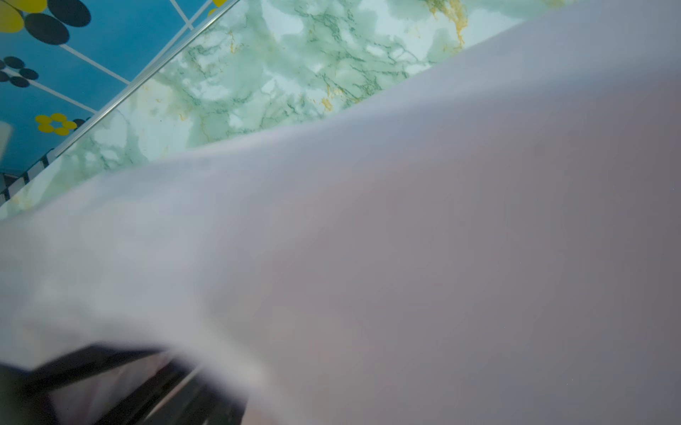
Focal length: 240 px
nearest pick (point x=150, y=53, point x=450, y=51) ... point x=450, y=51
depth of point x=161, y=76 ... 24.7 cm
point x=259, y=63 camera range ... 22.6 cm
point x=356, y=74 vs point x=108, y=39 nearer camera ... point x=356, y=74
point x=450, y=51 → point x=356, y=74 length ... 7.7 cm
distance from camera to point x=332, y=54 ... 21.2 cm
